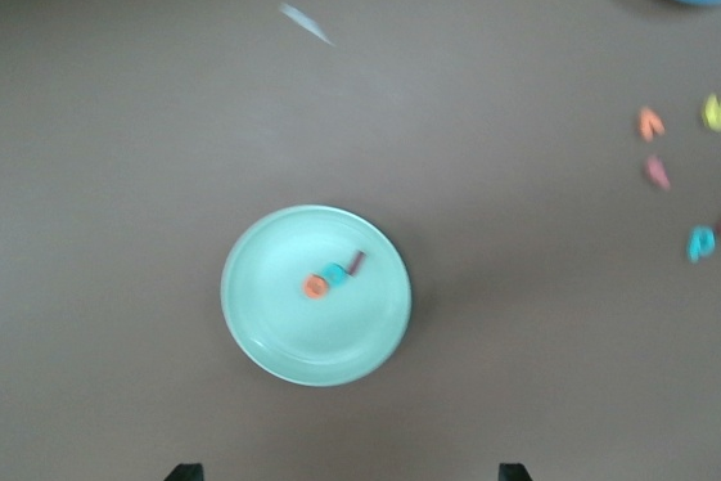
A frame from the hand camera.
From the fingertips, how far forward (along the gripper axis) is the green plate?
15.2 in.
